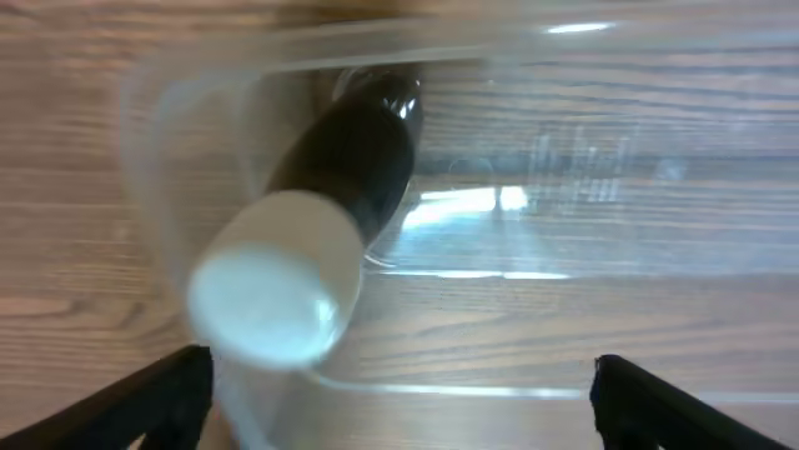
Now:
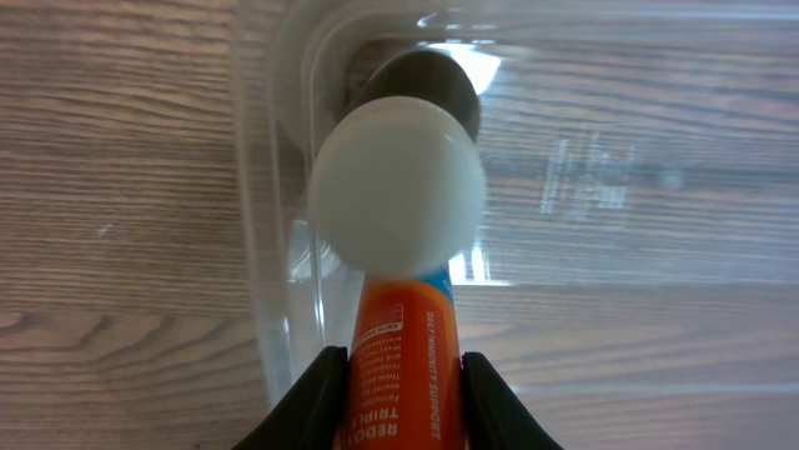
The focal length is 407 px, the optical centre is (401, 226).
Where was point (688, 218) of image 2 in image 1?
[693, 208]
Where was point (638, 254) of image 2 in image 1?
[636, 245]
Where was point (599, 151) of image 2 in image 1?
[586, 144]
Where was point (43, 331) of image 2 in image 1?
[91, 315]
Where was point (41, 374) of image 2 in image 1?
[97, 347]
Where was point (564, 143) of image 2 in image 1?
[546, 138]
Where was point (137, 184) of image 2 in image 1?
[143, 193]
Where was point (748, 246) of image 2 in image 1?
[766, 236]
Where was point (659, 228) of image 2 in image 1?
[660, 219]
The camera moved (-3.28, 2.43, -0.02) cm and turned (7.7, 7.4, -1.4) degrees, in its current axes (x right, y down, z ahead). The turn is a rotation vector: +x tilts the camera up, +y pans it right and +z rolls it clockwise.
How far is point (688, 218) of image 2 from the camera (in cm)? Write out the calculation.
Match in image 1: (693, 208)
Lens distortion: small
Corrected for the turn = (693, 208) rotated by (-7.7, -7.4, 1.4) degrees = (620, 268)
Disparity in x = 620 - 688 = -68 px
Pixels from centre = 620 - 401 = 219 px
Depth = (focal length * move right - pixels from centre * move ahead) / disparity = (407 * (-3.28) - 219 * (-0.02)) / (-68) = (-1334.96 - (-4.38)) / (-68) = -1330.58 / (-68) = 19.6 cm
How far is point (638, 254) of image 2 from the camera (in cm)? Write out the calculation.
Match in image 1: (636, 245)
Lens distortion: small
Corrected for the turn = (636, 245) rotated by (-7.7, -7.4, 1.4) degrees = (572, 303)
Disparity in x = 572 - 638 = -66 px
Pixels from centre = 572 - 401 = 171 px
Depth = (focal length * move right - pixels from centre * move ahead) / disparity = (407 * (-3.28) - 171 * (-0.02)) / (-66) = (-1334.96 - (-3.42)) / (-66) = -1331.54 / (-66) = 20.2 cm
